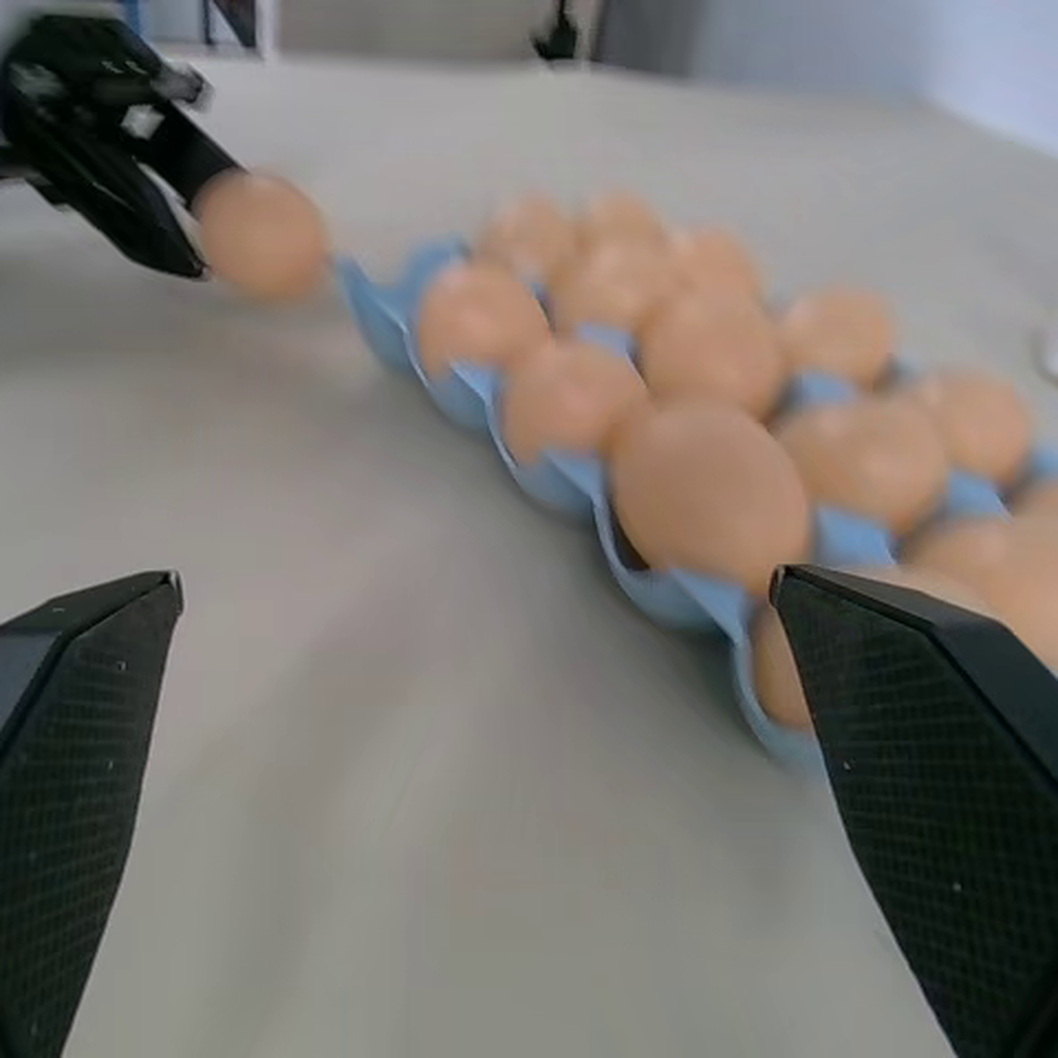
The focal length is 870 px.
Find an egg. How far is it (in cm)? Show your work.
Position in the image: (706, 490)
Opposite edges: (609, 465), (809, 519)
Apparent span = sqrt((809 - 609)^2 + (519 - 465)^2) = 207 px
Real span: about 4.9 cm
Distance = focal length * real span / apparent span = 870 * 4.9 / 207 = 20.6 cm
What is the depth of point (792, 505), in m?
0.206
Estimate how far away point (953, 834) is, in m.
0.070
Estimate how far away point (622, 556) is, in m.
0.219
